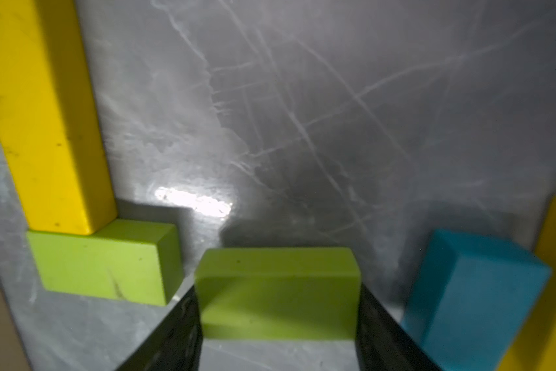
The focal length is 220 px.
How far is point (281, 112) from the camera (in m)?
0.081
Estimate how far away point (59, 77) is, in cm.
7.5
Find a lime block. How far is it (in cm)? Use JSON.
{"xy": [279, 300], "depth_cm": 8.1}
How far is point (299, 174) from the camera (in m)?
0.086
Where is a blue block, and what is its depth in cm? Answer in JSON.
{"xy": [470, 284], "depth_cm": 7.5}
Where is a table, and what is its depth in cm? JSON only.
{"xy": [287, 79], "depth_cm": 7.7}
